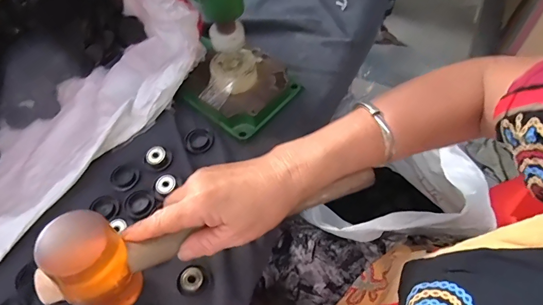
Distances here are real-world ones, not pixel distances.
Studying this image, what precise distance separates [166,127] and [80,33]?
0.666ft

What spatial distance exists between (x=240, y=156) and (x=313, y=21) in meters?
0.251

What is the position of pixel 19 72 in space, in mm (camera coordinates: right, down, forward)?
(-336, -107, 494)

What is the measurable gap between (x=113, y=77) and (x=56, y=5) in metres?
0.140

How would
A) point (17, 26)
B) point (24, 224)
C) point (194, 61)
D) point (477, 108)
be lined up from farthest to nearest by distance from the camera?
1. point (17, 26)
2. point (194, 61)
3. point (24, 224)
4. point (477, 108)

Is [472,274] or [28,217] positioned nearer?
[472,274]

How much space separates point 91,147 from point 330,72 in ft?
1.066

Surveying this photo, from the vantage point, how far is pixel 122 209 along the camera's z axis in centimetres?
40.9

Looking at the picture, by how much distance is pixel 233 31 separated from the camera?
41.1cm

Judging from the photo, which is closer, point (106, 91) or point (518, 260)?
point (518, 260)

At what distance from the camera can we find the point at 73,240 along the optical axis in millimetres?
269

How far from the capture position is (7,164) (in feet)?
1.489

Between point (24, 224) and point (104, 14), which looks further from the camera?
point (104, 14)

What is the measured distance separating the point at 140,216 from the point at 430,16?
4.419ft

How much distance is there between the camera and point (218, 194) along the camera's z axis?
0.929 ft

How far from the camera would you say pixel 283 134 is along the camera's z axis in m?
0.465

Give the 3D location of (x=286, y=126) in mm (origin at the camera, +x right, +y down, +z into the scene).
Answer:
(19, -33, 473)

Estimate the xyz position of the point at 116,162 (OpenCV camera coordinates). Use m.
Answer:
(-0.187, 0.012, 0.446)

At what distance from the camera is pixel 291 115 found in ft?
1.581

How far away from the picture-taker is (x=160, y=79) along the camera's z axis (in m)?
0.461

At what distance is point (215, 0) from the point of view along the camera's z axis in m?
0.365

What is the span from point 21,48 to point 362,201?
60.1cm

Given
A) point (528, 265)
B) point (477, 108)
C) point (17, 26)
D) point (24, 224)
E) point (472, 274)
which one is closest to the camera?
point (528, 265)
